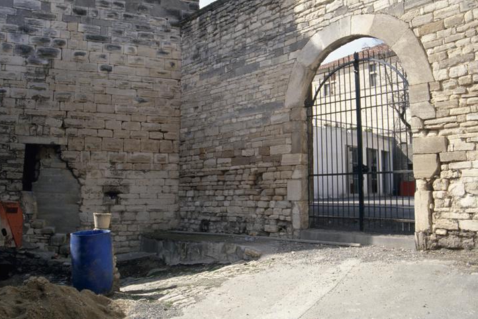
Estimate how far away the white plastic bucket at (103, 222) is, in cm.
603.5
